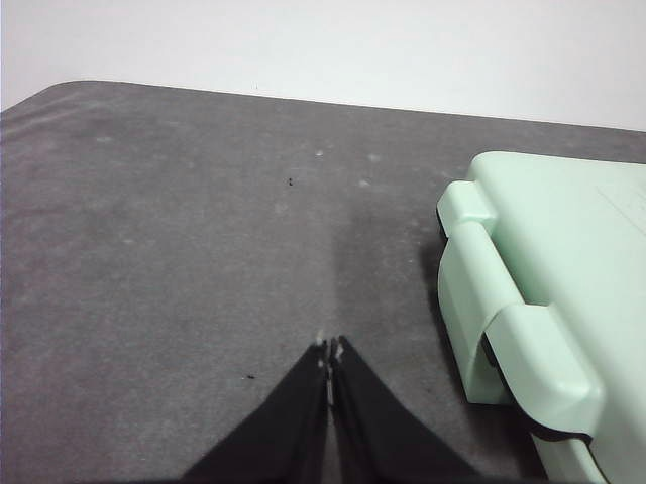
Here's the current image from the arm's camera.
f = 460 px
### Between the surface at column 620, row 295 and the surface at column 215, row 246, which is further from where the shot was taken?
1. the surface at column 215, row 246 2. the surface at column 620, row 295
1.

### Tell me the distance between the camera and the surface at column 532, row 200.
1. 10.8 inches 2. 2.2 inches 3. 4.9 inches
1.

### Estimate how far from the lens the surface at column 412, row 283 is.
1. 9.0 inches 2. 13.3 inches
2.

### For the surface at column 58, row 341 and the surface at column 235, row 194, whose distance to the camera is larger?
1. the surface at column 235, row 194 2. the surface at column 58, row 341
1.

